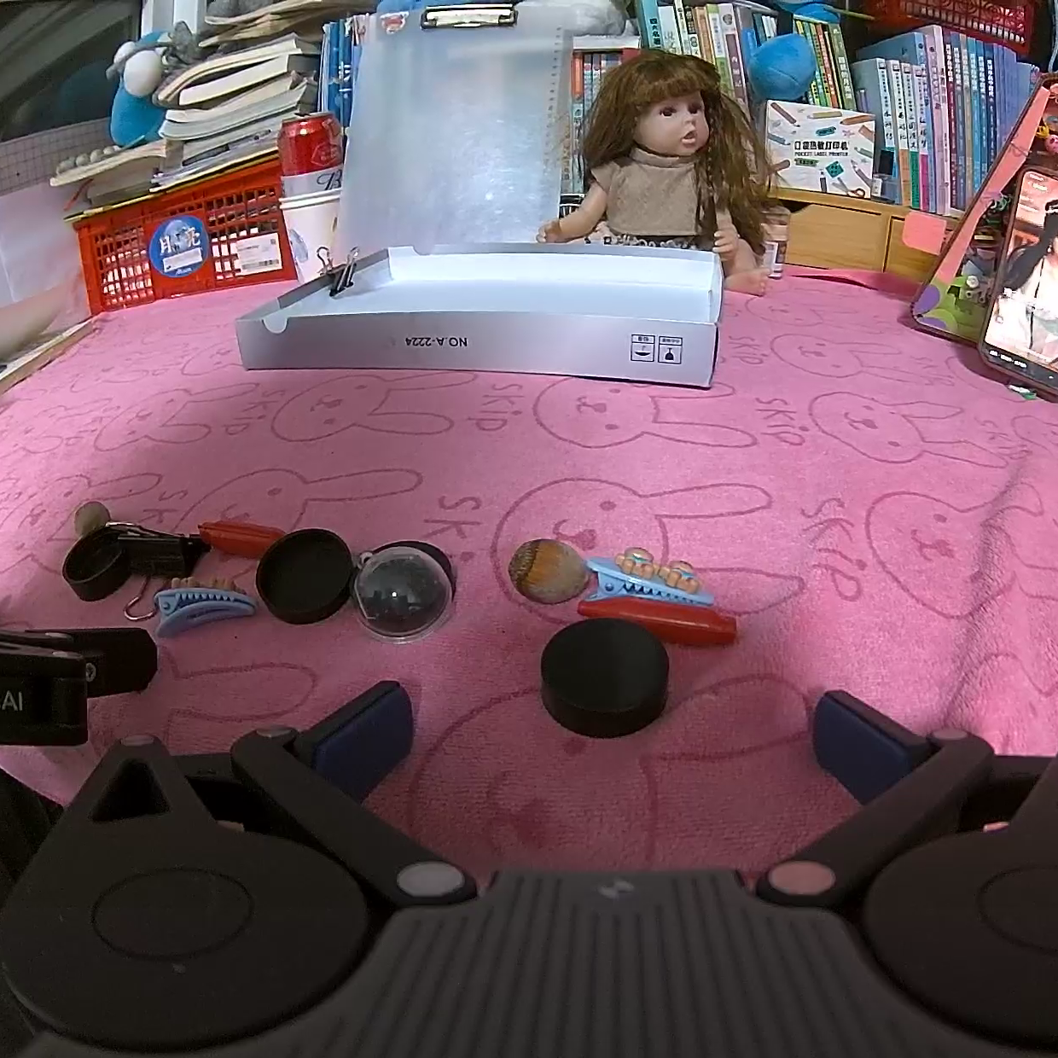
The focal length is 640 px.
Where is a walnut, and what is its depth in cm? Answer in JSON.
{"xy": [547, 570], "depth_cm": 18.5}
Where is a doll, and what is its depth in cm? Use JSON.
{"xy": [669, 154], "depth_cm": 48.8}
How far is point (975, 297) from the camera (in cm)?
42.8
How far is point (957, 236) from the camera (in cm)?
40.8
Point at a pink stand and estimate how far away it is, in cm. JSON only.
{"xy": [996, 174], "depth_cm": 35.9}
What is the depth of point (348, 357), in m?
0.340
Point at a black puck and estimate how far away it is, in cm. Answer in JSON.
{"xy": [605, 677], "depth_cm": 15.8}
